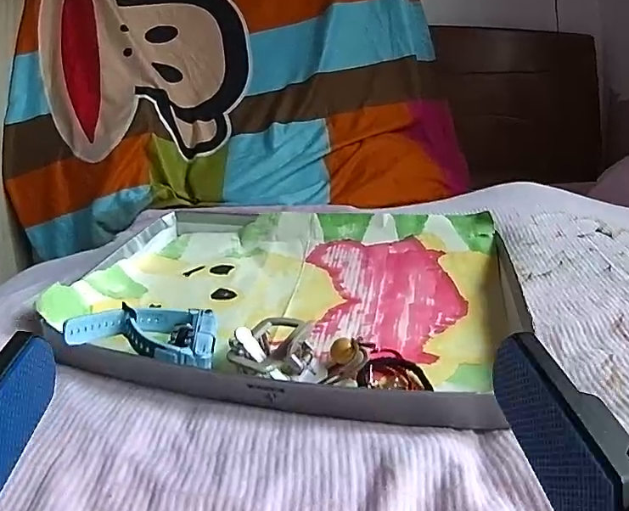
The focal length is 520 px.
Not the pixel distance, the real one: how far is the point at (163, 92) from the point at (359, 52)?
The distance separating the point at (163, 92) and the point at (359, 52) is roughly 0.59 meters.

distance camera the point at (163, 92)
From the lens, the point at (163, 92) is about 1.40 meters away.

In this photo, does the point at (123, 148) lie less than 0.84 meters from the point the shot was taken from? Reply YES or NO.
NO

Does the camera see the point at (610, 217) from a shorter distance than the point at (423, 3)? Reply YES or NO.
YES

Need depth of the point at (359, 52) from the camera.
The point at (359, 52) lies at roughly 1.46 meters from the camera.

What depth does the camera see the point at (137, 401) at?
The point at (137, 401) sits 0.32 meters from the camera.

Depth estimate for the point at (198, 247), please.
As far as I can tell, the point at (198, 247) is 0.54 meters from the camera.

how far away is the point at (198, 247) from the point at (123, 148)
The distance of the point at (123, 148) from the point at (198, 247) is about 0.89 meters.

